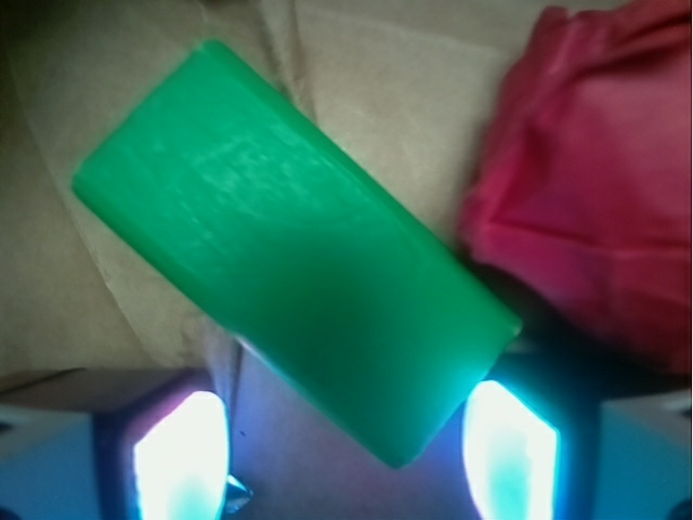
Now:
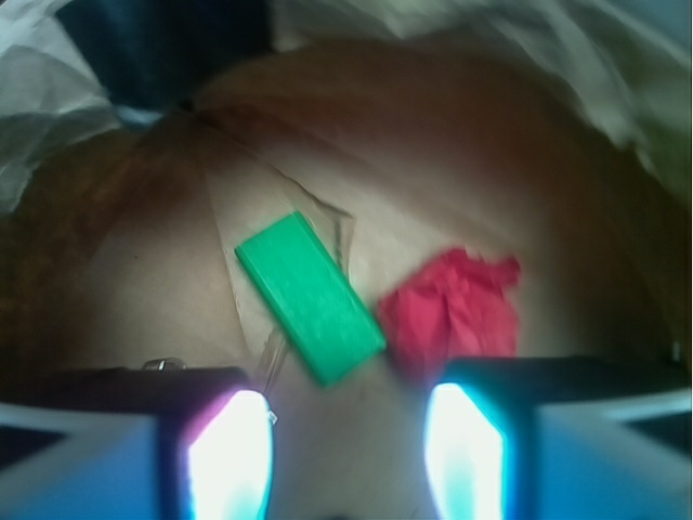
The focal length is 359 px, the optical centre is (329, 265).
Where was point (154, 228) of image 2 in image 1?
out of view
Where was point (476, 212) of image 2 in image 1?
out of view
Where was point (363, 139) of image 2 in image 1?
out of view
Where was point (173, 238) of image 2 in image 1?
out of view
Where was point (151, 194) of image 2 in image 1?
out of view
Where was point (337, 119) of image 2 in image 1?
out of view
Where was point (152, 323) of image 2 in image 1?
out of view
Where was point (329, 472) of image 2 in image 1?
out of view
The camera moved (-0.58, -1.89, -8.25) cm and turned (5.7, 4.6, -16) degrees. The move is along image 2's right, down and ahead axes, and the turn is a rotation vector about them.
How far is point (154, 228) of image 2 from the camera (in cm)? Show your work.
In image 1: out of view, so can't triangulate
Depth ≈ 14.4 cm
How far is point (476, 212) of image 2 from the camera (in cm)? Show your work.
In image 1: out of view, so can't triangulate
Depth ≈ 14.8 cm
